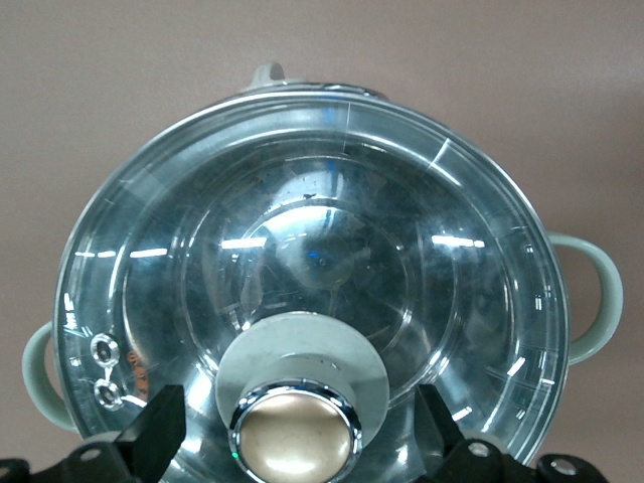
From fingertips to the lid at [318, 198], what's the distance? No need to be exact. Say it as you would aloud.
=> Four inches.
